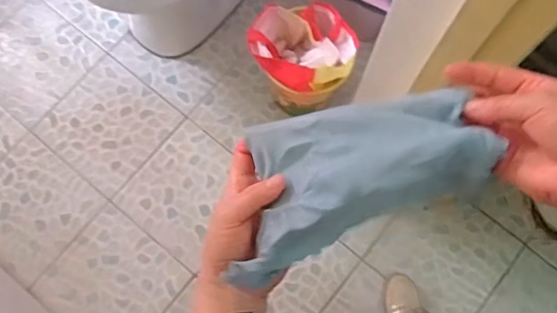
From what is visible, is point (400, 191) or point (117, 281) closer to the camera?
point (400, 191)

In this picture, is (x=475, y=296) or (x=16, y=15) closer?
(x=475, y=296)

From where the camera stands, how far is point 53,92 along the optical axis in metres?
1.495

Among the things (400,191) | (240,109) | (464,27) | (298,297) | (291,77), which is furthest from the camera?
(240,109)

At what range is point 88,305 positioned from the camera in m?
1.337

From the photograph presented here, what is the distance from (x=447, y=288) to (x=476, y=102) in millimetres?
1076

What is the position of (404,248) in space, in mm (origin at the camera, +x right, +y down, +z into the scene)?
(325, 238, 1371)

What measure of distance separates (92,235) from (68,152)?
0.242 metres

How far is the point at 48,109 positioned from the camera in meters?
1.479

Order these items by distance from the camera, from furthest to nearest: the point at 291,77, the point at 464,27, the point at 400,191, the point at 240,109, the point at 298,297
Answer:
1. the point at 240,109
2. the point at 298,297
3. the point at 291,77
4. the point at 464,27
5. the point at 400,191

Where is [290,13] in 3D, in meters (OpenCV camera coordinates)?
(0.028, -0.332, 1.230)

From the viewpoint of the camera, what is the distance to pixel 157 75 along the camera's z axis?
4.928ft

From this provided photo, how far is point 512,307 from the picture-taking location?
1.372 meters

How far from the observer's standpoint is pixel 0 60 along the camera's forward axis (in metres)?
1.535

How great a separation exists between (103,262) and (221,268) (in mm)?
1078

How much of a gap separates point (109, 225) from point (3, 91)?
1.670ft

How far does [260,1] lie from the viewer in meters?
1.543

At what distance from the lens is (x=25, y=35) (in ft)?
5.092

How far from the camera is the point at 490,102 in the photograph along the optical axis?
14.19 inches

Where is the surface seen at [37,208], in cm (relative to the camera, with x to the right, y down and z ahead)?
(-63.7, 13.8, 140.2)

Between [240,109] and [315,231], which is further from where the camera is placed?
[240,109]

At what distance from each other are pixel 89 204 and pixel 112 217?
73mm

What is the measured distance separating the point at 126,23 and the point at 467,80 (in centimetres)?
135.5
